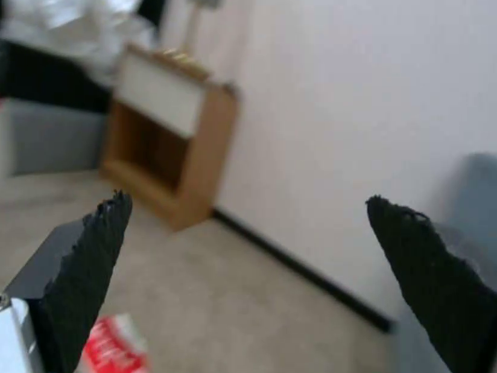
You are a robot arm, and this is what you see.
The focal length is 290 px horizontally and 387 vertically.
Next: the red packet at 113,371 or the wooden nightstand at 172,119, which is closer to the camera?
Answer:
The red packet.
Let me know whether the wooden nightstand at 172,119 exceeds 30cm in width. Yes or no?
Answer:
Yes.
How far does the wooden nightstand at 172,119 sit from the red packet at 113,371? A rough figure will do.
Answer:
27in.
